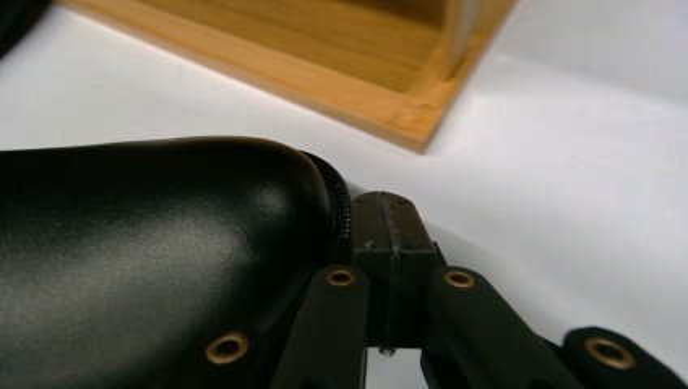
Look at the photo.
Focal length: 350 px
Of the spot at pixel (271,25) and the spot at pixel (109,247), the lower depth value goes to the spot at pixel (109,247).
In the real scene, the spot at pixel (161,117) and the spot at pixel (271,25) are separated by eight centimetres, point to point.
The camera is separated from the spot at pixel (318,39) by nineteen centimetres.
